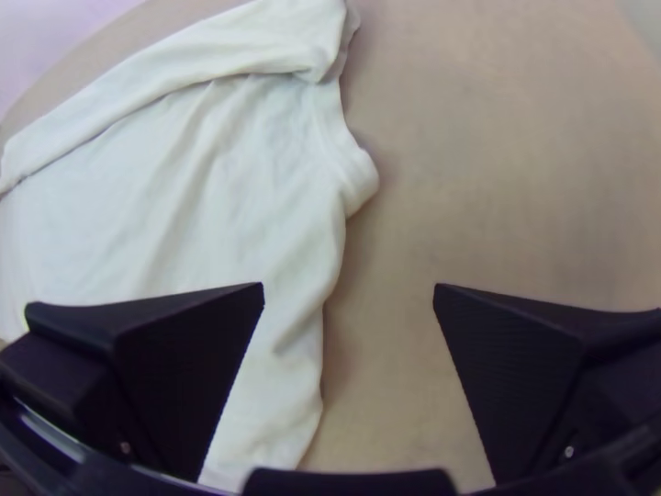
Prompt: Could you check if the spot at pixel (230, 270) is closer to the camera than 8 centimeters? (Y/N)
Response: N

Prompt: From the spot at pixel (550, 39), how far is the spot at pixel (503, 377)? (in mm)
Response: 284 millimeters or so.

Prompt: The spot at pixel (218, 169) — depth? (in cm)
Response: The spot at pixel (218, 169) sits about 21.2 centimeters away.

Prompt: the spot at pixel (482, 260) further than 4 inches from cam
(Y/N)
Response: Y

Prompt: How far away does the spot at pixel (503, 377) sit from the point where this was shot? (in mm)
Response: 68 millimeters.

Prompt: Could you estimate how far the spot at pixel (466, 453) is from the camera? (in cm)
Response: Maybe 14.4 centimeters.

